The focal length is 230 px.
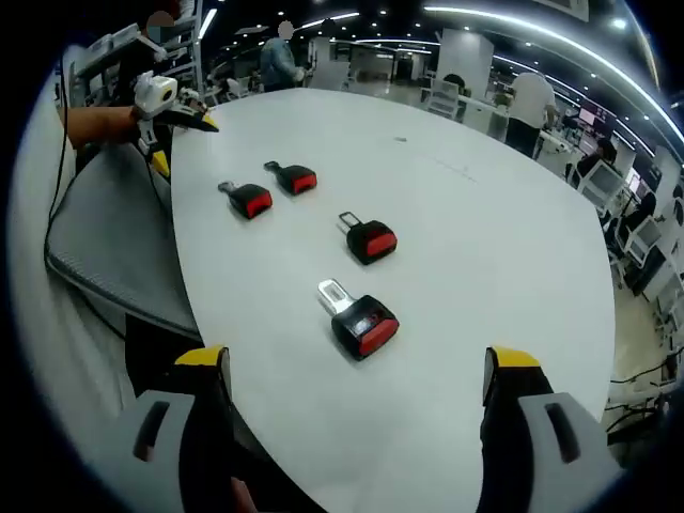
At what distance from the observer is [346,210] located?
0.366 meters

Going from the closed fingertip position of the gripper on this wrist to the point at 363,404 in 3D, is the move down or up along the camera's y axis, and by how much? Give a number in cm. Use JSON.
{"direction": "down", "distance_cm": 7.3}

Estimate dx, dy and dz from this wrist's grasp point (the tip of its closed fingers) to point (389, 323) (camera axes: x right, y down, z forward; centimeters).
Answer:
(3.5, 0.1, 8.0)

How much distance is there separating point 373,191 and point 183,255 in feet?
1.133

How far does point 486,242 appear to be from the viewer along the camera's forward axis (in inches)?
13.48

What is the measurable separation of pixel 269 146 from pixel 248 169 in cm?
12.9

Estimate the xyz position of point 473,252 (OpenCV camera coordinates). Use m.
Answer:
(0.198, -0.006, 0.320)

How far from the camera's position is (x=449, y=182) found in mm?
484

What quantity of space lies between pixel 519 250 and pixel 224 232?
0.515 meters

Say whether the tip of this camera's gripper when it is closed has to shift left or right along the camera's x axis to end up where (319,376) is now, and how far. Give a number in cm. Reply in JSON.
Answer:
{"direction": "left", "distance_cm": 3.1}

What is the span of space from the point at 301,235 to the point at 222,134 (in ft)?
2.176

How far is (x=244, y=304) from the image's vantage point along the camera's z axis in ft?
0.775

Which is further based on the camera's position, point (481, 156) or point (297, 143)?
point (481, 156)

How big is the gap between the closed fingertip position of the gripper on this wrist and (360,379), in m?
0.086

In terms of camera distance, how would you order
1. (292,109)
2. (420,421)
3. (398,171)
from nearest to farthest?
(420,421) → (398,171) → (292,109)

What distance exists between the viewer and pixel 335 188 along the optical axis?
40.9 cm

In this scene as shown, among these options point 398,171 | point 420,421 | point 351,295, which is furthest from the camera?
point 398,171

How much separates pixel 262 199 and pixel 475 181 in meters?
0.517

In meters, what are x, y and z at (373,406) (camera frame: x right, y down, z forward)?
(0.023, 0.137, 0.174)

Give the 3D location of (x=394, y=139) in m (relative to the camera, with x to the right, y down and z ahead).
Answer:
(0.149, -0.376, 0.650)

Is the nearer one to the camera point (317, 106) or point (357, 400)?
point (357, 400)

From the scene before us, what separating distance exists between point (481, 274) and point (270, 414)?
31.7 centimetres

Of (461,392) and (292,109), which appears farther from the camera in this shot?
(292,109)

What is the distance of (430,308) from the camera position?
0.251 m

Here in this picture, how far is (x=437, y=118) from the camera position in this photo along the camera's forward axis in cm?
90.2

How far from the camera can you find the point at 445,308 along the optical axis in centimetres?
25.1

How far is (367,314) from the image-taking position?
0.209 m
